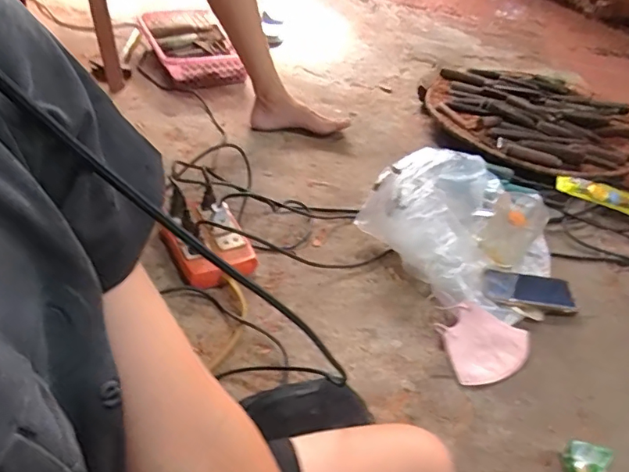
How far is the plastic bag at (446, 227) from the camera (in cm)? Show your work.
Opposite edges: (376, 178), (527, 315)
Actual size ~ 33.9 cm
Apparent size = sqrt((527 - 376)**2 + (315 - 178)**2) = 204 px
Focal length ~ 490 px
Distance = focal length * actual size / apparent size = 490 * 33.9 / 204 = 81.4 cm
